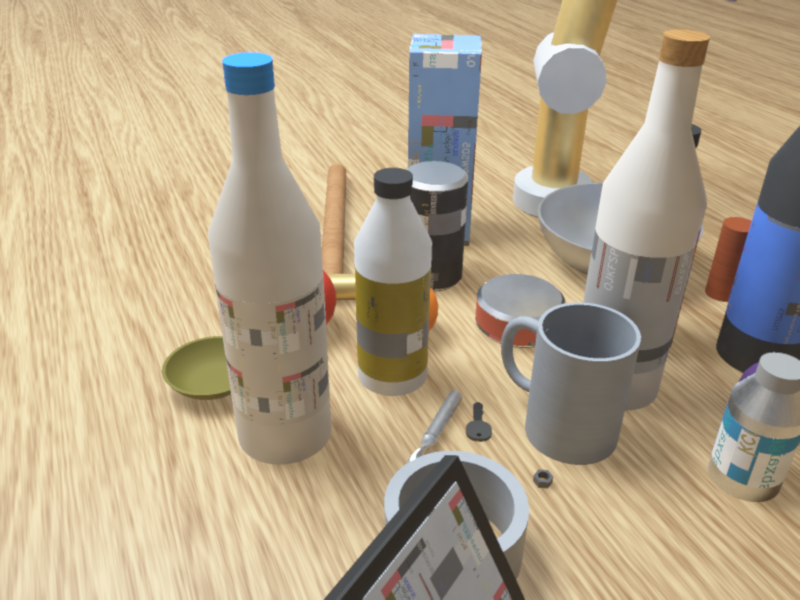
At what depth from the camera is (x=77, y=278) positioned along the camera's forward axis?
0.818m

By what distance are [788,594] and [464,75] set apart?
53.7 centimetres

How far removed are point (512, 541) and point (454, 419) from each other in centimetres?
17.3

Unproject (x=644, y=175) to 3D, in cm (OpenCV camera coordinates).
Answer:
(17.5, -8.9, 54.6)

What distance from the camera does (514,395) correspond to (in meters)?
0.663

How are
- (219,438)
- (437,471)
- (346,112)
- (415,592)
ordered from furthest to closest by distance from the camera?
(346,112) > (219,438) > (437,471) > (415,592)

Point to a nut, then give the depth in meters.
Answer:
(543, 475), 0.581 meters

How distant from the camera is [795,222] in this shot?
1.988 feet

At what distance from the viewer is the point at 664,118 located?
0.532 m

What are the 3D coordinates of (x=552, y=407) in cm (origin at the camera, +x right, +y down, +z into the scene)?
(11.5, 8.1, 57.5)

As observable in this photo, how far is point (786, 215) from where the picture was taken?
609mm

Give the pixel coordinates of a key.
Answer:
(478, 425)

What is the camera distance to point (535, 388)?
588 millimetres

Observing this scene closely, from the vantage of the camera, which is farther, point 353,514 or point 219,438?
point 219,438

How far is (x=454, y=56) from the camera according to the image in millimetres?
766

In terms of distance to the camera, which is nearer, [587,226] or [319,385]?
[319,385]

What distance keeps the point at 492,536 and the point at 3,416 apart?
46.5 centimetres

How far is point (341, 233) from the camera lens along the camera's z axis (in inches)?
34.00

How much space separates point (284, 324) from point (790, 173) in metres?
0.409
